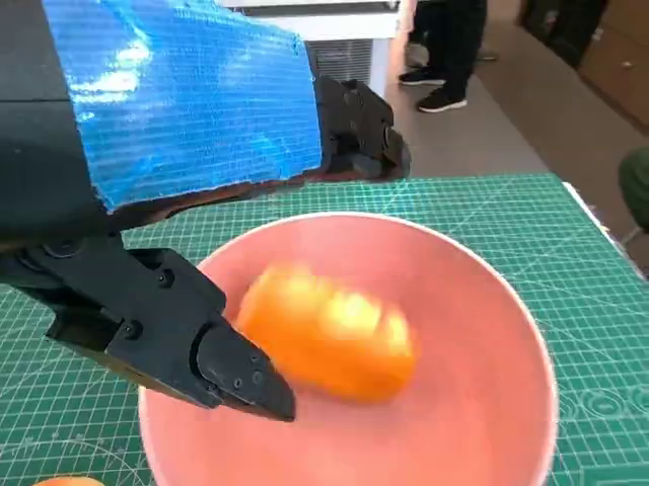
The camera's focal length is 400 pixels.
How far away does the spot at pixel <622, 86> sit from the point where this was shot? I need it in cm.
196.8
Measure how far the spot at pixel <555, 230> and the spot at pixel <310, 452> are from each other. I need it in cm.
31.1
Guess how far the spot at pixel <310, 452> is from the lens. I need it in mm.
236
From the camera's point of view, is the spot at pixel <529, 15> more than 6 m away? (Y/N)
N
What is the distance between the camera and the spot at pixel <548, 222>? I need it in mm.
394
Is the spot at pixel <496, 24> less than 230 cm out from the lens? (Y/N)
N
